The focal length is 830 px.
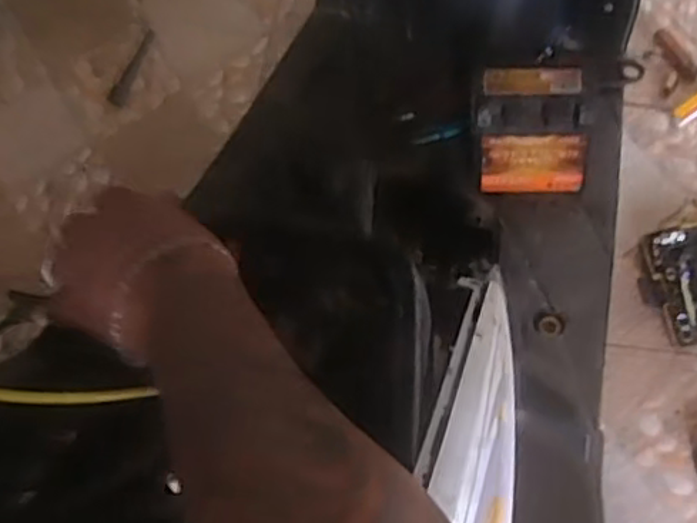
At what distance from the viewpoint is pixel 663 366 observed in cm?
94.7

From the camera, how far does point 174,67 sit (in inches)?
46.22

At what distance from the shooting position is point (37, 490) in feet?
1.645

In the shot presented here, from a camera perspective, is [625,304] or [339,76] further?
[625,304]

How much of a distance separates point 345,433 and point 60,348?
10.92 inches

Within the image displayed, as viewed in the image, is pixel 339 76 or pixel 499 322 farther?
pixel 339 76

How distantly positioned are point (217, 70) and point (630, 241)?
61.3 centimetres

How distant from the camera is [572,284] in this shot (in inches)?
28.56

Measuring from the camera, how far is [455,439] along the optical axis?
38.6 centimetres

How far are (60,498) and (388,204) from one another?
400mm

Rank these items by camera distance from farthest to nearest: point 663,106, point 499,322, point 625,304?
point 663,106
point 625,304
point 499,322

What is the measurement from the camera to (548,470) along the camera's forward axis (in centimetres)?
54.4

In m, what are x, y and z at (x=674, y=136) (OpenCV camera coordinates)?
(0.433, -0.167, 1.060)

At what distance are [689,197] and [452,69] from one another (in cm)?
38.3

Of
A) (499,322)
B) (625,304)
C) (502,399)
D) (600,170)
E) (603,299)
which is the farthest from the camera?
(625,304)

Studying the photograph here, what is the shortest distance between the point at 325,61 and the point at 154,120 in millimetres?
369

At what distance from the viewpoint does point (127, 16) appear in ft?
3.980

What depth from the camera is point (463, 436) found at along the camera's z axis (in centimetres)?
39.0

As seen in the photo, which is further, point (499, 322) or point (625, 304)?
point (625, 304)

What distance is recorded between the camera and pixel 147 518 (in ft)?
1.734

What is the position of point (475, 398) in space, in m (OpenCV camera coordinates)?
(0.064, 0.069, 0.415)

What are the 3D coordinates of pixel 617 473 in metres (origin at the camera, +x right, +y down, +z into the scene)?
(0.304, 0.240, 0.914)

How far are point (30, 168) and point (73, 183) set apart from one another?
60mm
